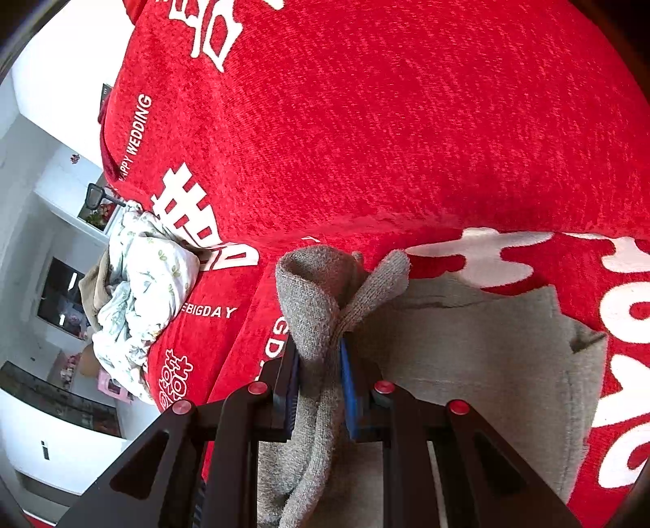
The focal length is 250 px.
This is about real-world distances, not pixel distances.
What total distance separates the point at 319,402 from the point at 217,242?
1.581 feet

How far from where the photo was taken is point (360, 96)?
0.153 metres

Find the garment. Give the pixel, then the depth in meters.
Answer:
(479, 366), 0.165 meters

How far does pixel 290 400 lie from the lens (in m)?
0.078

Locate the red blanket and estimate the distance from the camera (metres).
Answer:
(406, 122), 0.151 metres

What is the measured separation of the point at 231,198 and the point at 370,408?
361 mm

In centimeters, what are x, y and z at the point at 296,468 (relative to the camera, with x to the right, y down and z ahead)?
(-1.1, 9.3, 9.5)

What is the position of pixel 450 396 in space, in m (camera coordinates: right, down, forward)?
(0.109, 0.098, 0.169)

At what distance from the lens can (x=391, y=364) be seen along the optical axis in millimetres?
219

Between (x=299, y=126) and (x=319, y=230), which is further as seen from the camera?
(x=319, y=230)

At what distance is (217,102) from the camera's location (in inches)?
9.46

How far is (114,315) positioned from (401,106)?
925 mm

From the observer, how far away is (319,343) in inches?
4.40

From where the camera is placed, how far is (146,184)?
0.544 metres

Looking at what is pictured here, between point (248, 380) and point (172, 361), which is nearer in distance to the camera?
point (248, 380)

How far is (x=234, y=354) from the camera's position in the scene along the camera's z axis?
0.399 meters

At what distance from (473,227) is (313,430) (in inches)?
9.35

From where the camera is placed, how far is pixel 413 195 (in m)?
0.196

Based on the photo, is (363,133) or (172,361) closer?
(363,133)
